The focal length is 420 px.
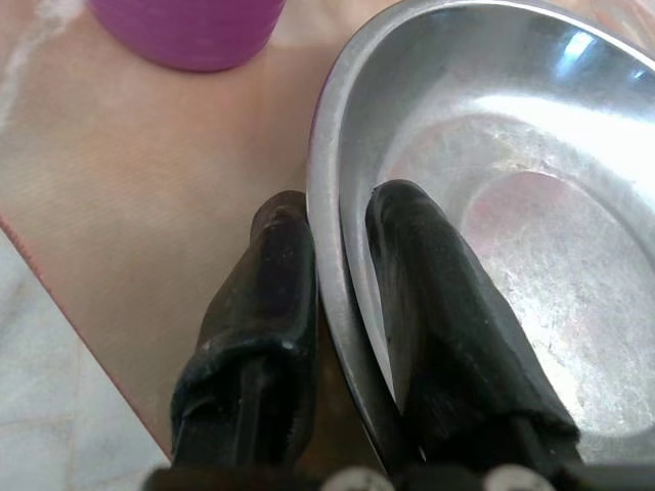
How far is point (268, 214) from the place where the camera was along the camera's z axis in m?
0.082

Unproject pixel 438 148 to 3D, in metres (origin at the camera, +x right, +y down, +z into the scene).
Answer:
(0.038, -0.030, 0.135)

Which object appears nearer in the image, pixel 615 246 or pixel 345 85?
pixel 345 85

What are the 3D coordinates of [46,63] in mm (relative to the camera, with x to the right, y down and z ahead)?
(-71, -46, 106)

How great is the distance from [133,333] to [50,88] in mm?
67

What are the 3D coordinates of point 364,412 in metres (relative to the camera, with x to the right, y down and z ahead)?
(0.006, 0.027, 0.065)

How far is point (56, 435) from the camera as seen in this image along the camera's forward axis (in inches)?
24.81

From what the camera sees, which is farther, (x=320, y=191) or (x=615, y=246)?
(x=615, y=246)

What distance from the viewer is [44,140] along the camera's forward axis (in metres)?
0.099

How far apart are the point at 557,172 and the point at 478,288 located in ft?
0.383

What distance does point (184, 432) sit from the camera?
6.2cm

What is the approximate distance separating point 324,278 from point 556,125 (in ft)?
0.434

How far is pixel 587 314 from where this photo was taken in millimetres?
128

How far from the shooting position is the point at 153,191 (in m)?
0.101

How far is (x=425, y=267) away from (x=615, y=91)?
14.0cm

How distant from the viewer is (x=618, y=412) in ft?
0.391

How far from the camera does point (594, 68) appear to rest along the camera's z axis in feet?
0.483

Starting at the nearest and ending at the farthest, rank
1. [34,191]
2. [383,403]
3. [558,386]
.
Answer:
[383,403], [34,191], [558,386]

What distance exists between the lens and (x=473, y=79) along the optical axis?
14.1cm

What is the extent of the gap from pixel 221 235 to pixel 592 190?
14.0 centimetres

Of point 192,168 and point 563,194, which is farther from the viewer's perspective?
point 563,194

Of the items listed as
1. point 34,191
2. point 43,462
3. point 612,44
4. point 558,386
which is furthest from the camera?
point 43,462
